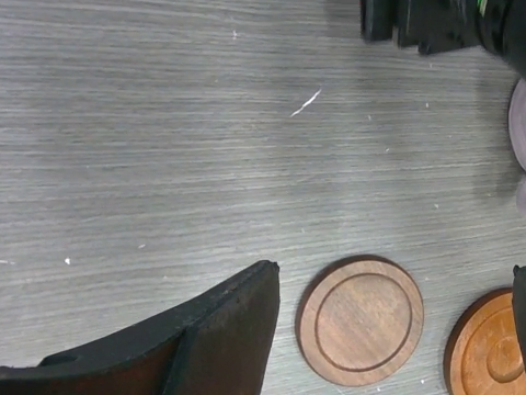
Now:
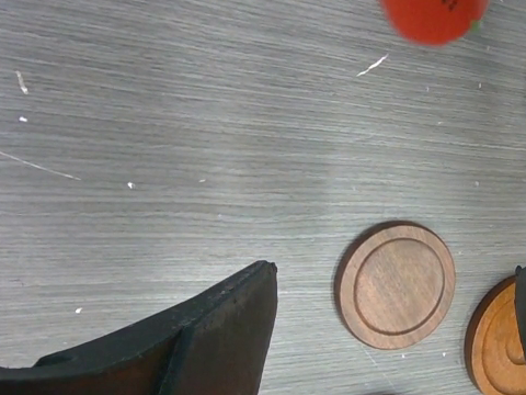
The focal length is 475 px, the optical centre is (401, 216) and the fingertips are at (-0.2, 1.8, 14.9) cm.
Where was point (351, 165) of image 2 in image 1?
[296, 207]
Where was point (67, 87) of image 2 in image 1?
out of view
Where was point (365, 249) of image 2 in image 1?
[321, 290]
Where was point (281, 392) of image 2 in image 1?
out of view
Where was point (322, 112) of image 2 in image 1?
[258, 159]
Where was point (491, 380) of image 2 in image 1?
out of view
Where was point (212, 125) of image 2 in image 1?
[144, 190]
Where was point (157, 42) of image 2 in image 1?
[74, 115]
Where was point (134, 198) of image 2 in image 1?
[74, 273]
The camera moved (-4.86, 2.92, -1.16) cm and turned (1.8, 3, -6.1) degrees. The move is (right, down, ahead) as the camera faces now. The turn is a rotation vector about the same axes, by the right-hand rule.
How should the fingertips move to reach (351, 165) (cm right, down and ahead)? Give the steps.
In image 1: (296, 207)
Lens distortion: small
Without the rotation = (296, 207) rotated by (-1.8, -3, 6.1) degrees = (270, 209)
Shift in x = 270 - 351 = -81 px
Pixels from centre = 270 - 401 = -131 px
Depth = (focal length * move right - pixels from centre * move ahead) / shift = (475 * (-4.86) - (-131) * (-1.16)) / (-81) = (-2308.5 - 151.96) / (-81) = -2460.46 / (-81) = 30.4 cm
Right of the camera = (x - centre x) * depth / focal length = (351 - 401) * 30.4 / 475 = -3.2 cm
Down from the camera = (y - centre y) * depth / focal length = (165 - 216) * 30.4 / 475 = -3.3 cm
Offset = (right, down, depth) - fingertips = (-3.2, -3.3, 30.4) - (-0.2, 1.8, 14.9) = (-3.0, -5.1, 15.5) cm
Between the fingers? no
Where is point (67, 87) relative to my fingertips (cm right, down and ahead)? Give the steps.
In image 1: out of view, so can't triangulate
Estimated depth ≈ 23.8 cm
Right of the camera ≈ -17.0 cm
Down from the camera ≈ -6.5 cm
Offset = (right, down, depth) - fingertips = (-17.0, -6.5, 23.8) - (-0.2, 1.8, 14.9) = (-16.8, -8.3, 8.9) cm
Between the fingers? no
